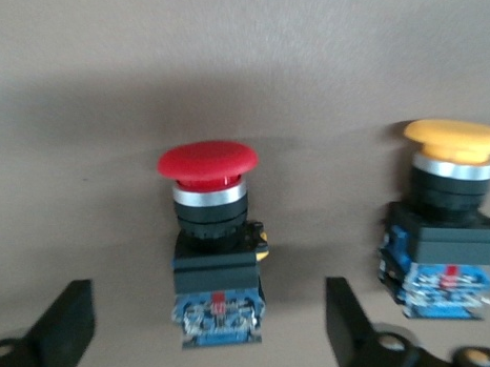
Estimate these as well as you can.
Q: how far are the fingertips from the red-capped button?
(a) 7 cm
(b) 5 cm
(b) 5 cm
